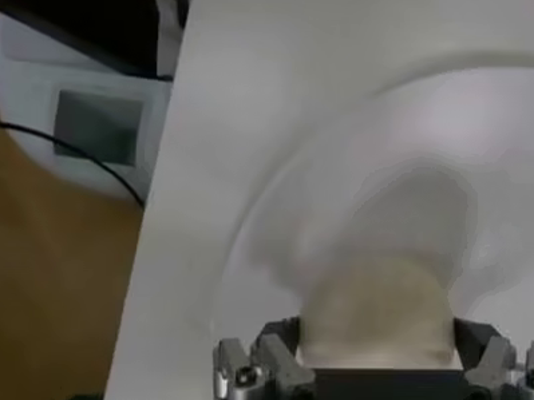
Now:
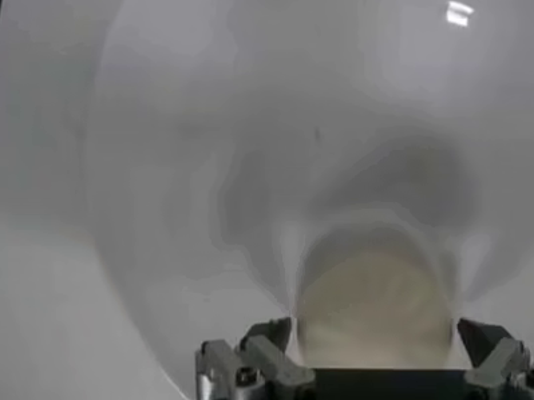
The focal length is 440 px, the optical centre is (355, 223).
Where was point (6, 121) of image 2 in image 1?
[140, 314]
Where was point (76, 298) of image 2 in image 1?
out of view
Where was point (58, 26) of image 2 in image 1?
[186, 233]
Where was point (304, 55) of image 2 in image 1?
[394, 249]
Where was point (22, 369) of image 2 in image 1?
out of view
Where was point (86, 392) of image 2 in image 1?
out of view
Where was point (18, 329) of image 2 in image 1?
out of view
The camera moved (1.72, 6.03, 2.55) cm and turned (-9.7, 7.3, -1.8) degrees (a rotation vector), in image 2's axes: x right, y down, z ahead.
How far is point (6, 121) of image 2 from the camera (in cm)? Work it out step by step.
In image 1: (140, 314)
Lens distortion: small
With the camera's turn undone = (140, 314) rotated by (9.7, -7.3, 1.8) degrees = (69, 234)
Shift in y = 234 − 121 = 113 px
Pixels from centre = 234 − 223 = 11 px
Depth = (focal length × move down − pixels from centre × move ahead) / shift = (440 × 6.03 − 11 × 2.55) / 113 = (2653.2 − 28.05) / 113 = 2625.15 / 113 = 23.2 cm
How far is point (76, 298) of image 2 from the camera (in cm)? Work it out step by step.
In image 1: out of view, so can't triangulate
Estimated depth ≈ 23.6 cm
